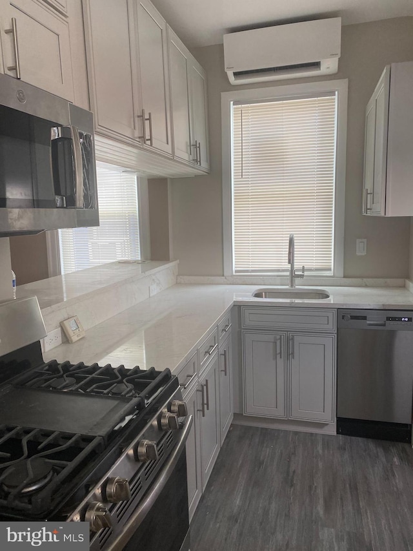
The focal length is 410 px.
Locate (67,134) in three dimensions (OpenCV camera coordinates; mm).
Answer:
(-427, -432, 1264)

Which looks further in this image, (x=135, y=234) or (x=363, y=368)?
(x=135, y=234)

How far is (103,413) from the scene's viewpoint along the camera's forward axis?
1.16 m

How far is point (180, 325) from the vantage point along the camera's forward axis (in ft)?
7.13

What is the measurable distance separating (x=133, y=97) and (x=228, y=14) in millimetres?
1240

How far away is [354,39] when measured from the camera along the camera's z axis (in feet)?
9.53

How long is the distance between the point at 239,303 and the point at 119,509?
6.10 ft

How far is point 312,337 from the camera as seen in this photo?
2656mm

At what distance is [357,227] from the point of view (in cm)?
309

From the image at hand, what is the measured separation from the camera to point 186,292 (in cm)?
306

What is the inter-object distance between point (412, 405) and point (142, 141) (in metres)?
2.22

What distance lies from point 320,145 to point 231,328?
154cm

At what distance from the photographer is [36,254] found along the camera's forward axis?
12.2ft

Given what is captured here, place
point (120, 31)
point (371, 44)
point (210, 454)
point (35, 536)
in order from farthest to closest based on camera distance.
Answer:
point (371, 44), point (210, 454), point (120, 31), point (35, 536)

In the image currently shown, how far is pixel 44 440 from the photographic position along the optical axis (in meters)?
1.03

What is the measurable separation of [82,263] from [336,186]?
2.27 metres

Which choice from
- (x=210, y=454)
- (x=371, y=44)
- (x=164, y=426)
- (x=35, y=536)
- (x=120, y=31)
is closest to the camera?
(x=35, y=536)

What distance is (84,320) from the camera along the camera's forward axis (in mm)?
2061

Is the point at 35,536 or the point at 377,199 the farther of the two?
the point at 377,199

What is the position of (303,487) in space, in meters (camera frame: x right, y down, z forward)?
(0.52, 1.14, 2.22)

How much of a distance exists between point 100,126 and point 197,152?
4.41 feet

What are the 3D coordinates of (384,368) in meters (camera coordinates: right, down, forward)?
(1.11, 0.58, 2.55)
